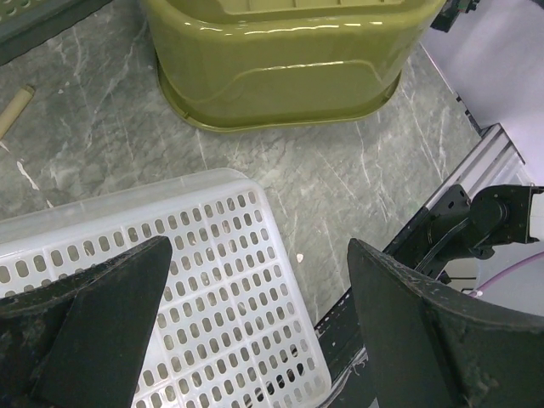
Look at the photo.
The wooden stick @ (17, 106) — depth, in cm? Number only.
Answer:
29.9
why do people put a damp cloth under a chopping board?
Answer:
It stops the board from sliding around while they cut.
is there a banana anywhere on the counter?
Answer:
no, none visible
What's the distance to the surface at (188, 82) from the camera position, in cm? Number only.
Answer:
29.7
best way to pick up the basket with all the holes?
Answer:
grip it by the rim
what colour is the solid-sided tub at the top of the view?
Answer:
olive green
